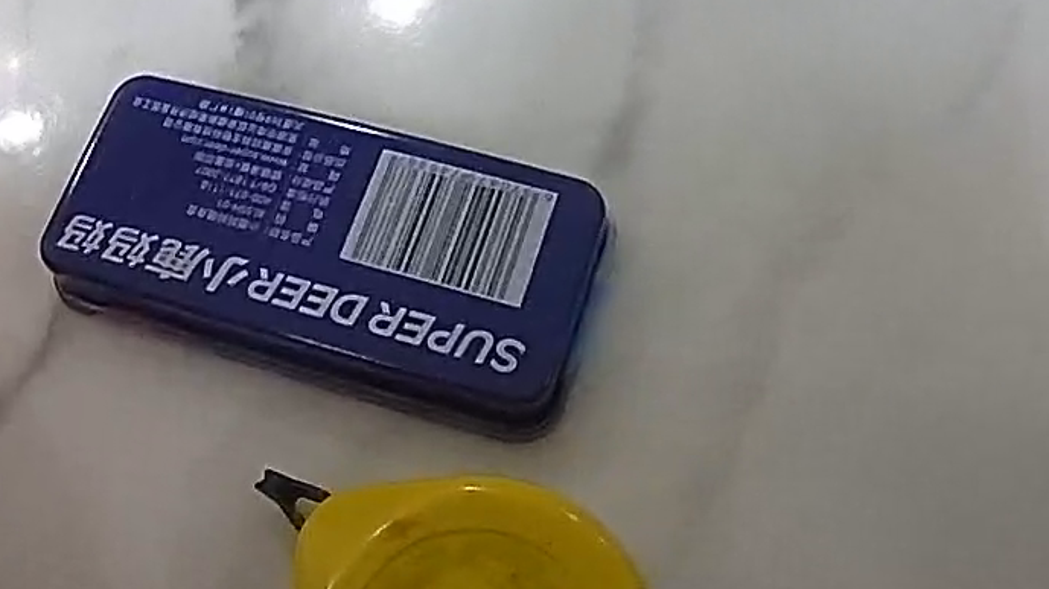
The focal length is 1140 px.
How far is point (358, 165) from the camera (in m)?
0.179
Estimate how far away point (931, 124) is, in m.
0.194
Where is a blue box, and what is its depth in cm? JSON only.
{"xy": [428, 276], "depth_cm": 17.2}
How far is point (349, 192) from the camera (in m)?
0.177
